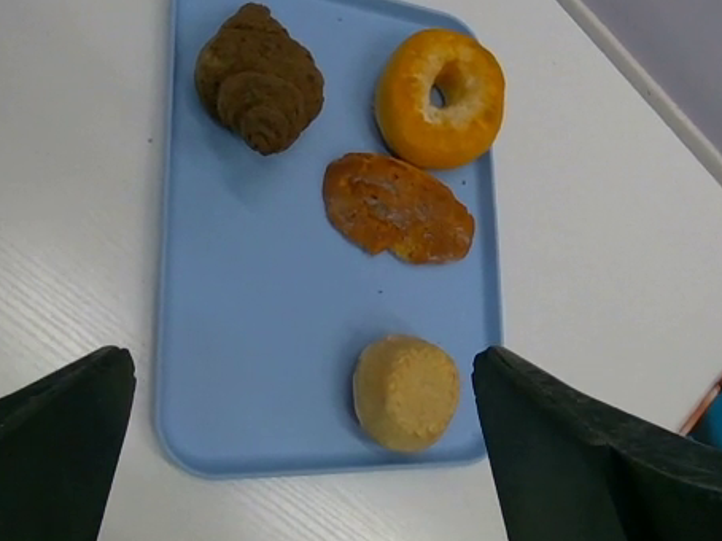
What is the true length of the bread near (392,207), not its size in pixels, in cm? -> 10.0 centimetres
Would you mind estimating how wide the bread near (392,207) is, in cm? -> 5.2 centimetres
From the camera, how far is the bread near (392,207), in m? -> 0.373 metres
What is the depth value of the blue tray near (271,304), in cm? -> 35.9 centimetres
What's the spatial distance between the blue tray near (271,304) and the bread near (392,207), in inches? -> 3.6 inches
